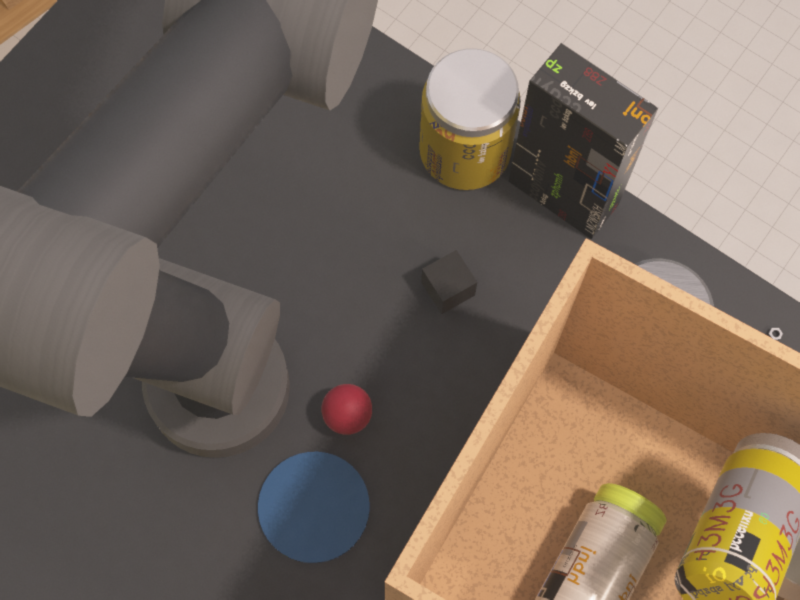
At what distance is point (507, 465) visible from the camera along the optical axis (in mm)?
1053

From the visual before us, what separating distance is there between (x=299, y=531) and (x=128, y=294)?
46.9 centimetres

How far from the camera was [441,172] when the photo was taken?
111.0 centimetres

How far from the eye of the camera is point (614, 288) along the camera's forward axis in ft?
2.966

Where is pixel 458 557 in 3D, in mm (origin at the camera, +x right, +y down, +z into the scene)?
(45, 198, 1029)

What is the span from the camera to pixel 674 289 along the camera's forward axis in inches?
34.33

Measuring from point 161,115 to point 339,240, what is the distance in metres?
0.484

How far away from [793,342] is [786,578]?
0.240 meters

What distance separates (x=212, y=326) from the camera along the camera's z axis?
849 mm

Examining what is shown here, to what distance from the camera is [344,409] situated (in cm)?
103.0

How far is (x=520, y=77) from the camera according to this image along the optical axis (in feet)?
7.148

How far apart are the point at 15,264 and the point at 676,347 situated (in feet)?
1.681

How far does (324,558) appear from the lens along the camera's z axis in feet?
3.371

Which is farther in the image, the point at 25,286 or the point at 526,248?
the point at 526,248

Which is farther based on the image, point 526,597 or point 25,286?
point 526,597

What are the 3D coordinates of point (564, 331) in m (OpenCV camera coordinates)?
(0.126, 0.024, 1.028)

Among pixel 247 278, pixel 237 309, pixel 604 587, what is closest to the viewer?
pixel 237 309
